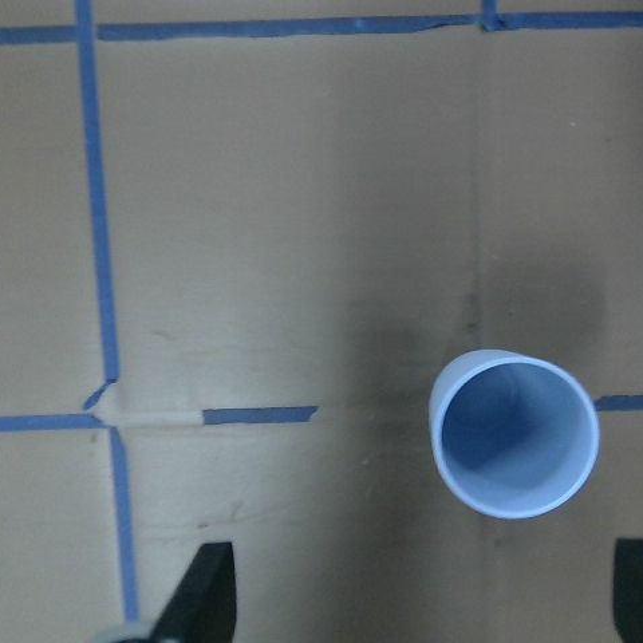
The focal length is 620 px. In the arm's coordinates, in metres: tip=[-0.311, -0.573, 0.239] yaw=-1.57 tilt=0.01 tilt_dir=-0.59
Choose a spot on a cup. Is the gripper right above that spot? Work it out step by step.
Cup: at (515, 427)
Going straight down, the gripper lands at: (396, 378)
Offset right in the image ≈ 0.074 m
Offset up in the image ≈ -0.030 m
Image right, in the arm's axes = (cos(yaw), sin(yaw)) = (cos(-1.57), sin(-1.57)) = (0.001, -1.000)
Image up, in the arm's axes = (-sin(yaw), cos(yaw)) = (1.000, 0.001)
Move = offset right × image right + offset up × image up = 0.074 × (0.001, -1.000) + (-0.030) × (1.000, 0.001) = (-0.030, -0.074) m
Goal = tip + move = (-0.311, -0.573) + (-0.030, -0.074) = (-0.341, -0.647) m
Length of the move = √((-0.030)² + (-0.074)²) = 0.080 m
Lined up (within 0.02 m)? 0.080 ≥ 0.02, so no
